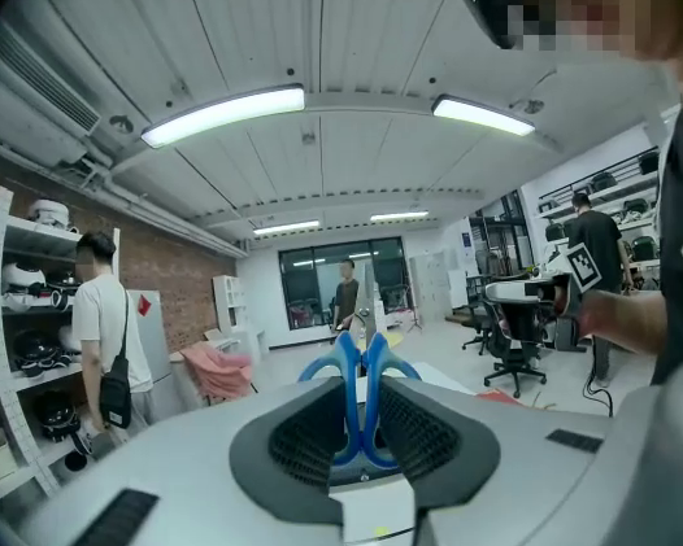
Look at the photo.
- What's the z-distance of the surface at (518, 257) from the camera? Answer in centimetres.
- That's 538.2 cm.
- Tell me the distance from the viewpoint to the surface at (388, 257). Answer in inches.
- Somewhere near 211.3 in.
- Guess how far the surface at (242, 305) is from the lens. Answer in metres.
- Close to 4.414 m.
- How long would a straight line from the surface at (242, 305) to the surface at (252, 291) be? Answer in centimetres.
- Approximately 65.3 cm.
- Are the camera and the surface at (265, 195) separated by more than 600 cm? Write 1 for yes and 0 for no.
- 0
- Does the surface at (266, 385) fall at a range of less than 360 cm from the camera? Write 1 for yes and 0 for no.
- 1
